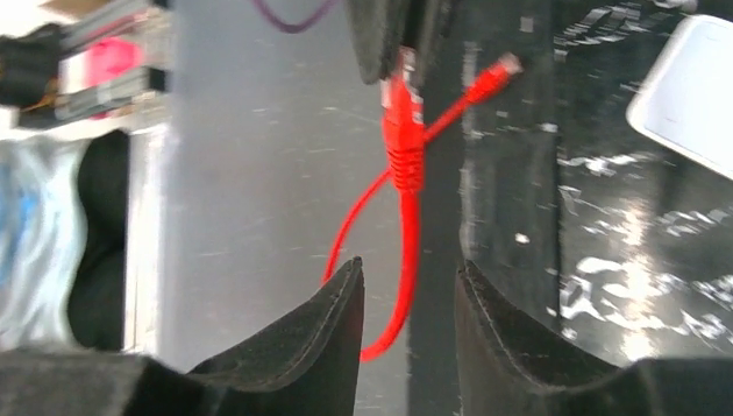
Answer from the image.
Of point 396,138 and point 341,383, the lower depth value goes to point 341,383.
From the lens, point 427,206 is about 39.1 cm away.
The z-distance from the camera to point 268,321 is 51.5 cm.
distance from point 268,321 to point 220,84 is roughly 27.1 cm
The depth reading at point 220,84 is 58.7 cm.
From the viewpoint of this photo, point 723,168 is 24.3 cm away.
